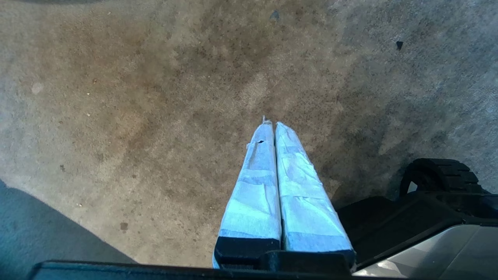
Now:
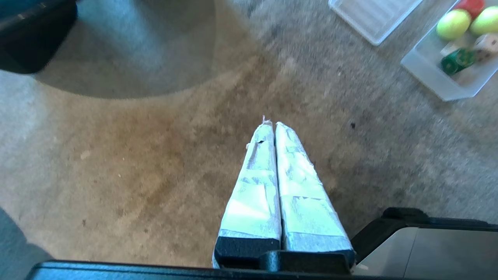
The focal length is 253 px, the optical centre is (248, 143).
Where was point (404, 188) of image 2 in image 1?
[447, 131]
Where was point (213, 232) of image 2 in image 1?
[211, 178]
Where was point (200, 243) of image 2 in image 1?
[196, 189]
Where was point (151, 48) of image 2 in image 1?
out of view
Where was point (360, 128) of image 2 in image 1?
[409, 48]
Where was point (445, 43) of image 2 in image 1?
out of view
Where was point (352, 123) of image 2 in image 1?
[399, 42]
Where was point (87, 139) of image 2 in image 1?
[33, 67]
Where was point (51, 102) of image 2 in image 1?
out of view
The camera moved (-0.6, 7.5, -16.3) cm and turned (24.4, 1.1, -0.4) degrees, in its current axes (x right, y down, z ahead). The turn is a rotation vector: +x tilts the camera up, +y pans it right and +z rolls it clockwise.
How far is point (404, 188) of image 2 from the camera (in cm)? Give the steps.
Same point in image 1: (447, 131)
Lens distortion: small
Without the rotation = (447, 131) rotated by (-24.4, -1.1, 0.4) degrees = (454, 244)
Parallax in y = 244 - 188 = 56 px
Pixels from centre = 244 - 143 = 101 px
Depth = (focal length * move down - pixels from centre * move ahead) / parallax = (253 * 7.5 - 101 * (-16.3)) / 56 = (1897.5 - (-1646.3)) / 56 = 3543.8 / 56 = 63.3 cm
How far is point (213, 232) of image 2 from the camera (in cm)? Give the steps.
Same point in image 1: (211, 178)
Lens distortion: small
Without the rotation = (211, 178) rotated by (-24.4, -1.1, 0.4) degrees = (198, 303)
Parallax in y = 303 - 232 = 71 px
Pixels from centre = 303 - 143 = 160 px
Depth = (focal length * move down - pixels from centre * move ahead) / parallax = (253 * 7.5 - 160 * (-16.3)) / 71 = (1897.5 - (-2608)) / 71 = 4505.5 / 71 = 63.5 cm
